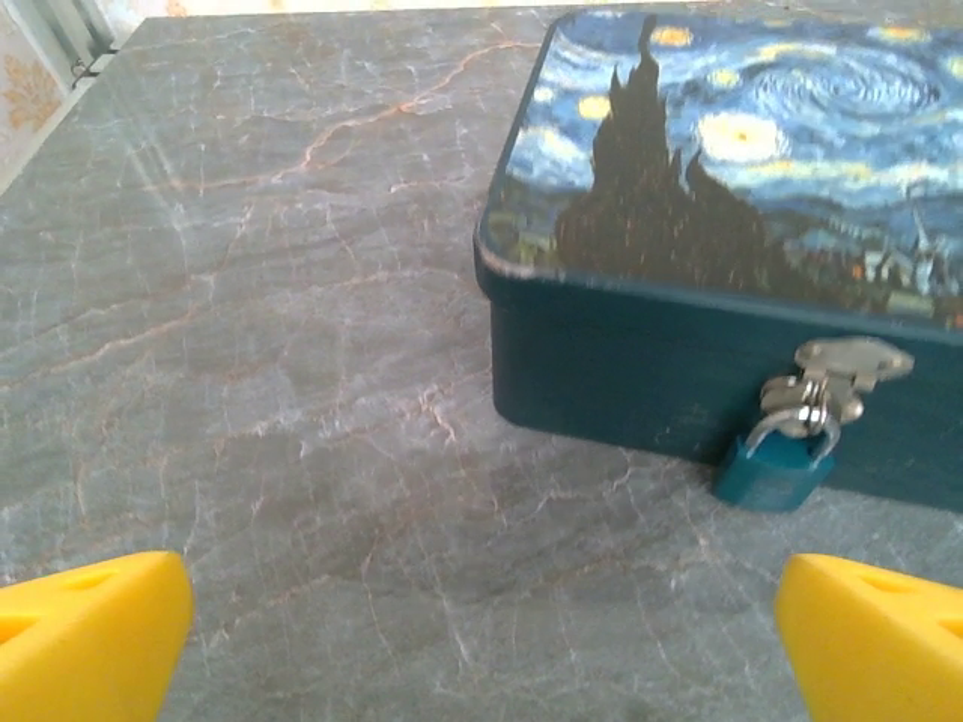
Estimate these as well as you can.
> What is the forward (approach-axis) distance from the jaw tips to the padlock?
5.9 centimeters
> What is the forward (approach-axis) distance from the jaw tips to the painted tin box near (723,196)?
7.8 centimeters
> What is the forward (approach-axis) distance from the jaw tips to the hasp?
4.7 centimeters
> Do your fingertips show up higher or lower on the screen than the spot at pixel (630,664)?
Higher
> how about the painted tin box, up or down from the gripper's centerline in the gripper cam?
Up
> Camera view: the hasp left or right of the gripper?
Right
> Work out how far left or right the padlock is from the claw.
Right: 7.7 centimeters
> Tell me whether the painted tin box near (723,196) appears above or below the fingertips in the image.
Above
